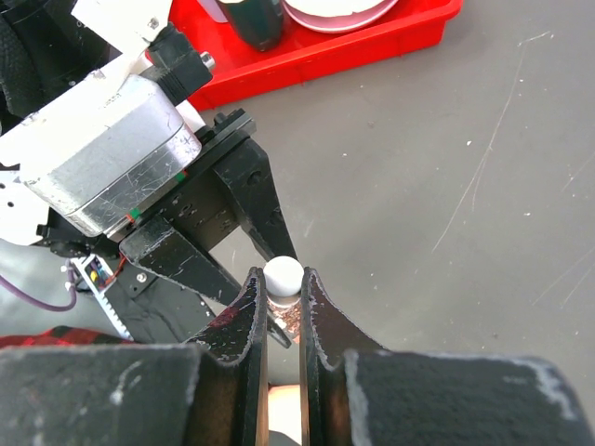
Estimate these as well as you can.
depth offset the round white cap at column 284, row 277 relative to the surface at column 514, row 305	-28.3 cm.
